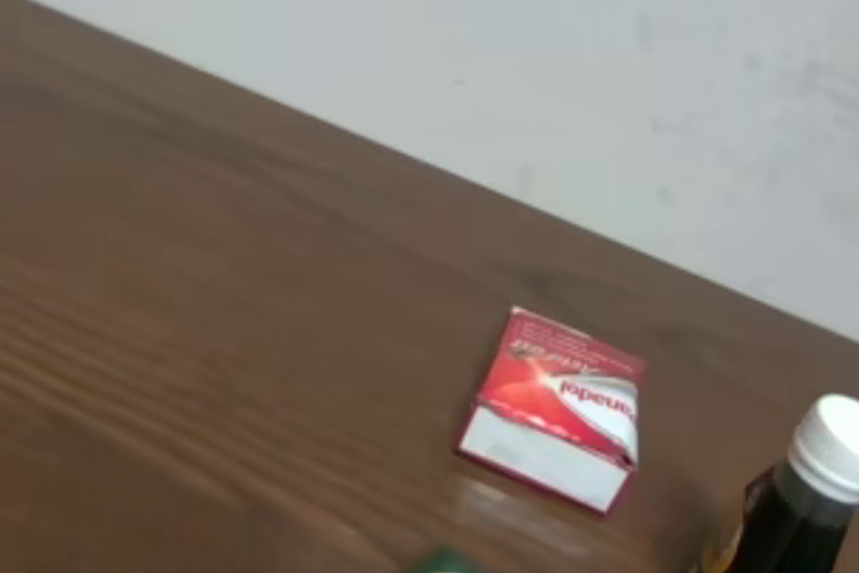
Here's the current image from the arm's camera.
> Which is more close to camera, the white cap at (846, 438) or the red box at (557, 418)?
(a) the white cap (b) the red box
a
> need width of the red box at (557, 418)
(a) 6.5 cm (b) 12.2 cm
a
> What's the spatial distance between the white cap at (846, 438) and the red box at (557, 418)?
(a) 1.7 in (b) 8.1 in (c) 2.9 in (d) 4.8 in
d
